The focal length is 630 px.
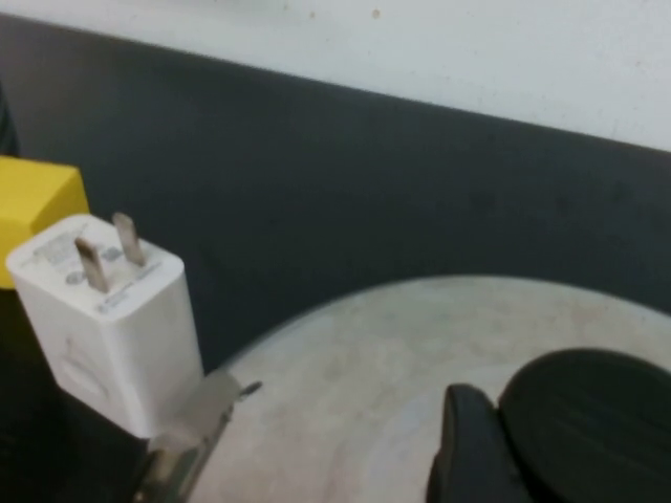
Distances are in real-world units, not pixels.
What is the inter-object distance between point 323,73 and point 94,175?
176 mm

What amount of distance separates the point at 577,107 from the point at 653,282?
13.5cm

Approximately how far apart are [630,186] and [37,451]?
1.009 ft

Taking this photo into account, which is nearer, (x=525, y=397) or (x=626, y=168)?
(x=525, y=397)

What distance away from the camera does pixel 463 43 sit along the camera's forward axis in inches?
15.04

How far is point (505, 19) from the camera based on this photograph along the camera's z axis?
36.4 cm

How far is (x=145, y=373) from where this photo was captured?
0.193 meters

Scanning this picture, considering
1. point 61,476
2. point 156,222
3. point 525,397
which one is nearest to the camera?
point 525,397

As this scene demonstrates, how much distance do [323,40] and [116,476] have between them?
1.034 ft

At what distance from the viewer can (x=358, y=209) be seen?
322 mm

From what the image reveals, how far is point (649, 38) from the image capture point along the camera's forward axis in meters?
0.337

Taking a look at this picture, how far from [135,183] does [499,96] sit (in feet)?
0.723

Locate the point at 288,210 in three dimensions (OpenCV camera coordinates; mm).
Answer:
(-22, -28, 319)

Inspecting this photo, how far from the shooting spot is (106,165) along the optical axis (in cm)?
34.4

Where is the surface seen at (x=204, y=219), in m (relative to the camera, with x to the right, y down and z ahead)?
(-0.063, -0.022, 0.309)

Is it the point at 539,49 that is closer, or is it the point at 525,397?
the point at 525,397

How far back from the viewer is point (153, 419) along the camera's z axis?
0.674 feet

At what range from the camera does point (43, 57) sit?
0.450 m

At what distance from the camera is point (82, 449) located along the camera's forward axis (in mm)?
206

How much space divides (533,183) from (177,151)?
197 mm

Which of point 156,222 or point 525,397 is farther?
point 156,222

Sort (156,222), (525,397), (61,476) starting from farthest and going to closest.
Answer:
1. (156,222)
2. (61,476)
3. (525,397)

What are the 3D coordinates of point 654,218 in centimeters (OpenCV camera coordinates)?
(16.1, -2.3, 32.1)
